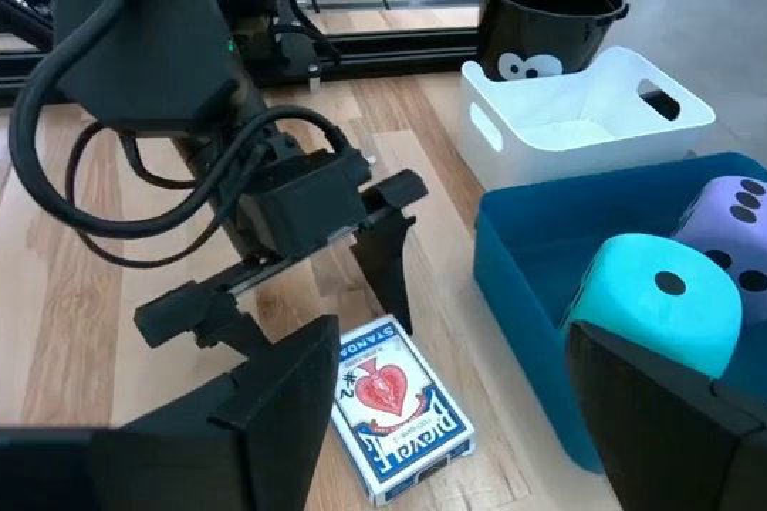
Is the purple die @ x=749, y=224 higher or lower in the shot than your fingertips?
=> Higher.
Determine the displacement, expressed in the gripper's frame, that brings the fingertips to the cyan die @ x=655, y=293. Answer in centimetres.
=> 12.3 cm right, 5.2 cm down, 13.5 cm forward.
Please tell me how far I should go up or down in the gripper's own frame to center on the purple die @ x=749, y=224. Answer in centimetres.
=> 2.9 cm down.
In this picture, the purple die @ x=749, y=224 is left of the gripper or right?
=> Right.
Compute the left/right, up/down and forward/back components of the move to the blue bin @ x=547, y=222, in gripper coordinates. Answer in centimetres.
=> 9.6 cm right, 4.6 cm down, 25.6 cm forward.
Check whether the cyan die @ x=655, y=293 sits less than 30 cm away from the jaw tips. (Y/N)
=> Y.
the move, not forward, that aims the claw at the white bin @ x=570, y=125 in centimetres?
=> 15.8 cm right, 1.5 cm up.
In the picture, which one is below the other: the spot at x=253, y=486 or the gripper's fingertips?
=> The spot at x=253, y=486.
